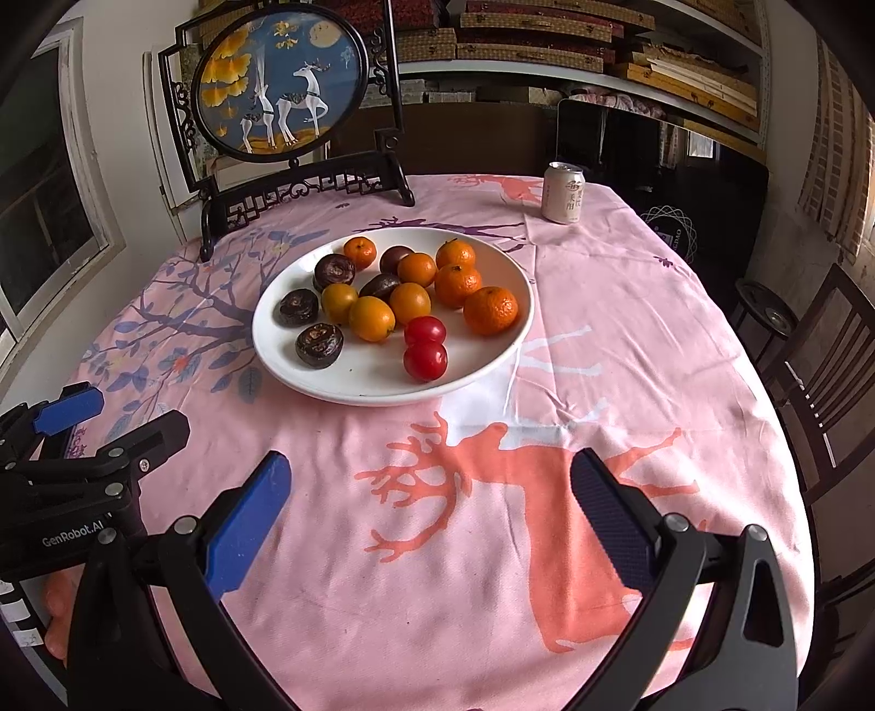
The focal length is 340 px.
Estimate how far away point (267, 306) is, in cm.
29.8
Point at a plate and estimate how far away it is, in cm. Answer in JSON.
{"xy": [369, 373], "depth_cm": 26.4}
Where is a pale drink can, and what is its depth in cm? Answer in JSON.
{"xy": [563, 179], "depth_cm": 42.1}
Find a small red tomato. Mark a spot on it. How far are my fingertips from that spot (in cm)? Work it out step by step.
Where the fingertips would meet: at (436, 449), depth ≈ 12.9 cm
Small red tomato: at (424, 359), depth ≈ 24.2 cm
Ahead = object depth − fingertip depth = 24.2 − 12.9 = 11.3 cm
Right of the fingertips ≈ -0.8 cm
Down from the fingertips ≈ -3.5 cm
Distance = √(ahead² + right² + down²) = √(11.3² + (-0.8)² + (-3.5)²) = 11.9 cm
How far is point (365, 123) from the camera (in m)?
1.060
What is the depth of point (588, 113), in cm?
82.7
